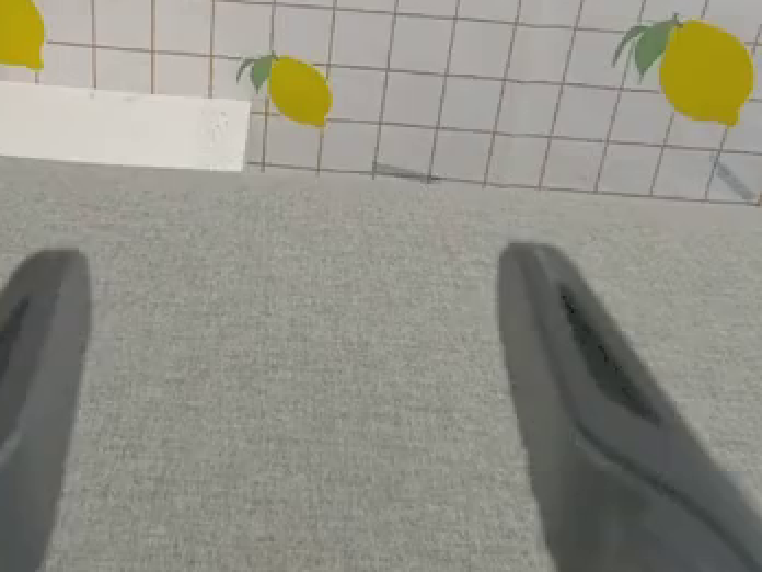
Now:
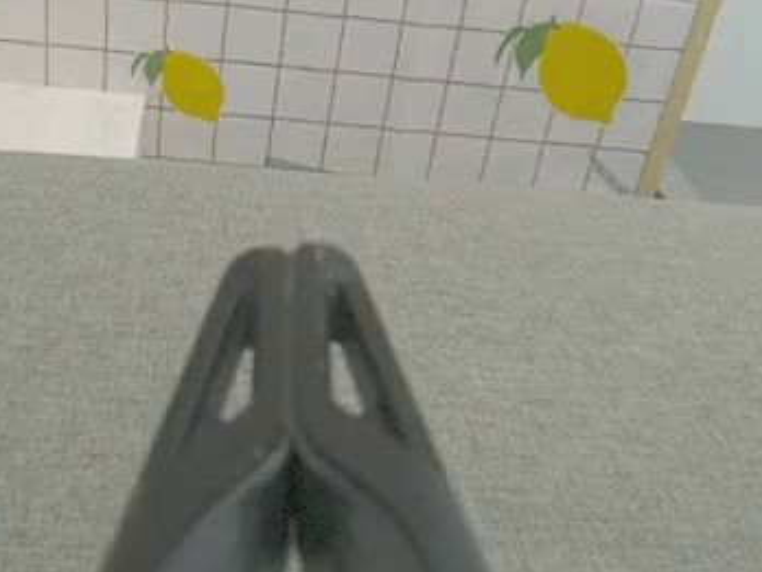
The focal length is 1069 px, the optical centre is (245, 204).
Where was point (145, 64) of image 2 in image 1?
[251, 70]
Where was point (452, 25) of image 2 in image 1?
[568, 25]
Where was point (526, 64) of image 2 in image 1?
[646, 65]
